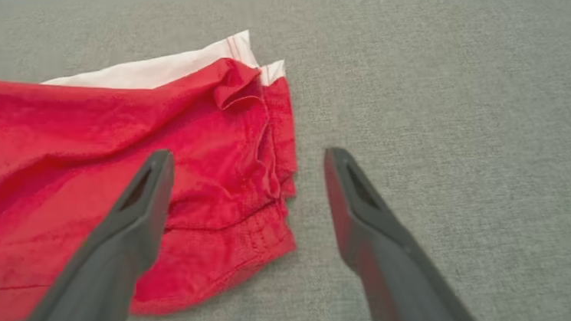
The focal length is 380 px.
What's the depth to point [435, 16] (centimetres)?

About 28.8 centimetres from the camera.

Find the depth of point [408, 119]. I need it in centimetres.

Somewhere near 23.5 centimetres.

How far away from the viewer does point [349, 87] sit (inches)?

9.9 inches from the camera.

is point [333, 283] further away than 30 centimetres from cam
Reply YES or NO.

NO

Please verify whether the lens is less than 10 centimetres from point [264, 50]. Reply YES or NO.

NO

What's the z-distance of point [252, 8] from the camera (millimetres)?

306 millimetres, roughly.

